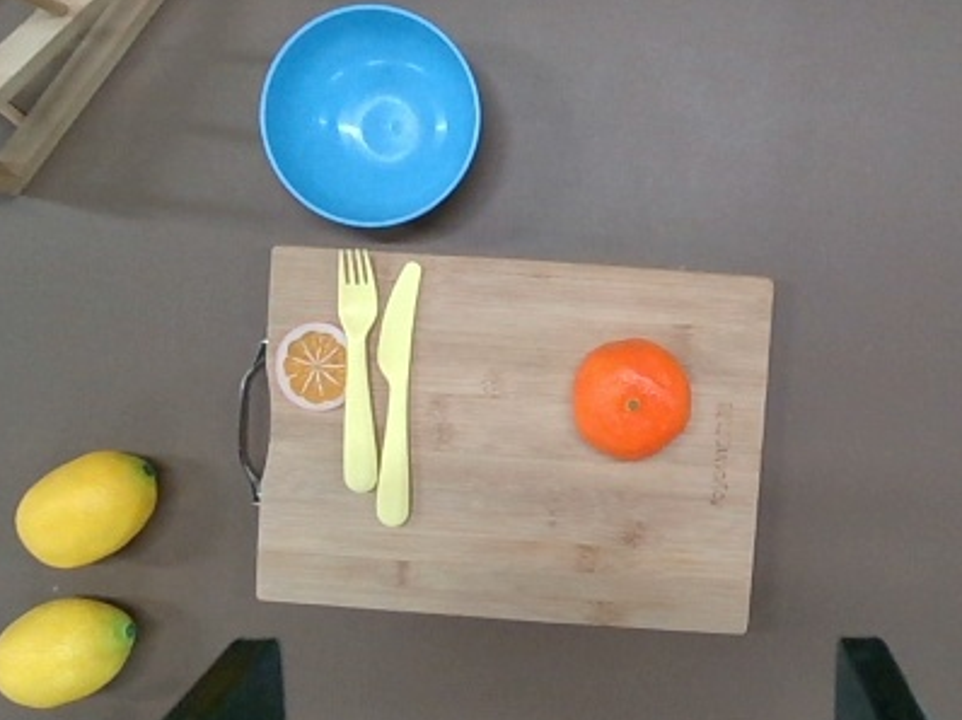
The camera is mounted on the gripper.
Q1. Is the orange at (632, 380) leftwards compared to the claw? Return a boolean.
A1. false

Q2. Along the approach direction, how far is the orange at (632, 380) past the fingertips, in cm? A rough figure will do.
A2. 40

